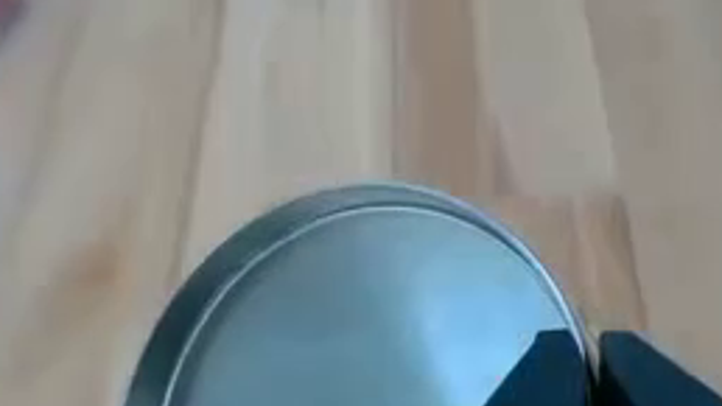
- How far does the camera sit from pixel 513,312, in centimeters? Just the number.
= 12.0
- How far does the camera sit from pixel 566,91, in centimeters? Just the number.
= 33.5
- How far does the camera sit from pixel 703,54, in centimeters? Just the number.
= 32.7
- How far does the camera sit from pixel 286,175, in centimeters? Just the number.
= 34.7
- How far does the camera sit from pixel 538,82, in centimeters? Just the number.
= 34.1
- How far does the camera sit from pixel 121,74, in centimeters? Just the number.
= 40.9
